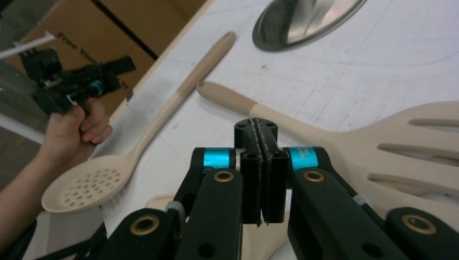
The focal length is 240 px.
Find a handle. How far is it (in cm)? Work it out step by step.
Pixel: (215, 53)
Endpoints: (134, 150), (233, 32)
Span in pixels = sqrt((233 - 134)^2 + (150 - 32)^2) = 154 px
Physical span ≈ 21.4 cm
Depth = focal length * physical span / span in pixels = 240 * 21.4 / 154 = 33.4 cm
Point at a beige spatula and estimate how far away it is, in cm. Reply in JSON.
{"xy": [394, 157], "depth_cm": 11.3}
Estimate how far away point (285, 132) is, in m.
0.191
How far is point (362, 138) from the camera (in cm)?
13.4
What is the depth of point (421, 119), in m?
0.116
